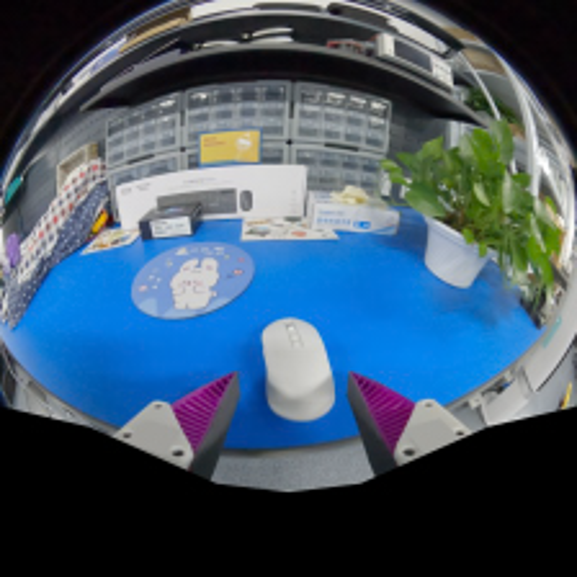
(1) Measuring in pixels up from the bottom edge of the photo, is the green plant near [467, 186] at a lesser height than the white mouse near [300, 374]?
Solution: no
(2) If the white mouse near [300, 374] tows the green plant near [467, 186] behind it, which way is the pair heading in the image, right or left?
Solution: left
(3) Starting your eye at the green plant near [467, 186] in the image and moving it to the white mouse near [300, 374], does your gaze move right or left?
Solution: left
